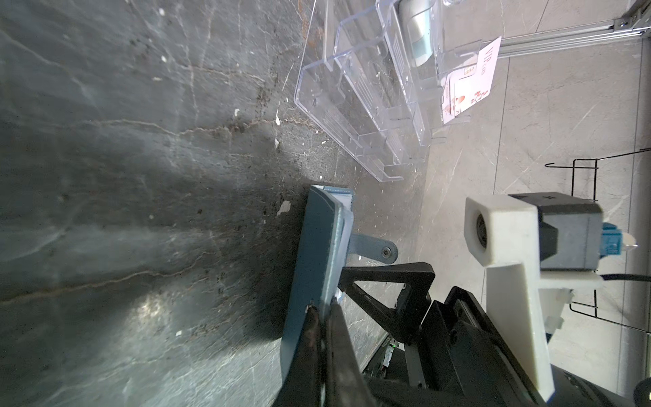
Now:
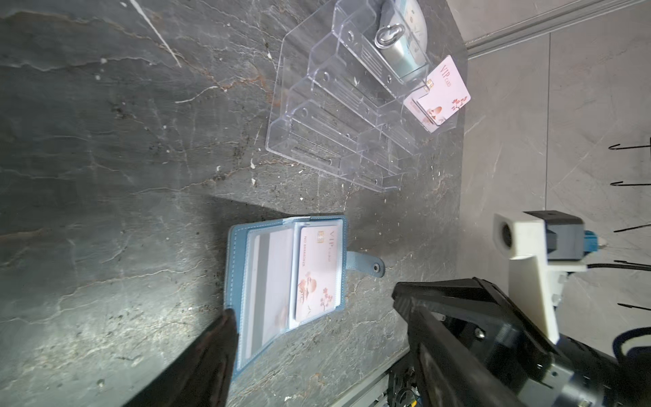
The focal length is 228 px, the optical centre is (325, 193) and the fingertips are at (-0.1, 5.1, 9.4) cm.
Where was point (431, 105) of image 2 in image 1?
[459, 92]
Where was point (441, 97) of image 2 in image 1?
[471, 84]
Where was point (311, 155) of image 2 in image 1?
[335, 124]
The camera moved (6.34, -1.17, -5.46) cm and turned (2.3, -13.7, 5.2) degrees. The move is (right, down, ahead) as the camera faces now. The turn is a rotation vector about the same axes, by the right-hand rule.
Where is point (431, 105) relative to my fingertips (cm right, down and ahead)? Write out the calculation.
In image 1: (459, 92)
Lens distortion: small
With the camera's turn undone = (459, 92) rotated by (-2.3, 13.7, -5.2) degrees = (530, 68)
Shift in x = 530 - 431 = 99 px
Pixels from centre = 530 - 325 = 205 px
Depth = (focal length * move right - pixels from centre * move ahead) / shift = (228 * 6.34 - 205 * (-5.46)) / 99 = (1445.52 - (-1119.3)) / 99 = 2564.82 / 99 = 25.9 cm
Right of the camera: about 12.1 cm
Down from the camera: about -9.3 cm
From the fingertips = (right, down, depth) - fingertips = (12.1, -9.3, 25.9) - (-0.1, 5.1, 9.4) = (12.2, -14.4, 16.5) cm
Would closing now pinch that exact spot? no
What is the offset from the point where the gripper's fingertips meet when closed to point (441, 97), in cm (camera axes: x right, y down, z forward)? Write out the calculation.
In image 1: (471, 84)
Lens distortion: small
With the camera's turn undone = (471, 84) rotated by (-2.3, 13.7, -5.2) degrees = (546, 56)
Shift in x = 546 - 441 = 105 px
Pixels from centre = 546 - 325 = 221 px
Depth = (focal length * move right - pixels from centre * move ahead) / shift = (228 * 6.34 - 221 * (-5.46)) / 105 = (1445.52 - (-1206.66)) / 105 = 2652.18 / 105 = 25.3 cm
Right of the camera: about 12.9 cm
Down from the camera: about -9.9 cm
From the fingertips = (right, down, depth) - fingertips = (12.9, -9.9, 25.3) - (-0.1, 5.1, 9.4) = (13.0, -15.0, 15.9) cm
Would closing now pinch that exact spot? no
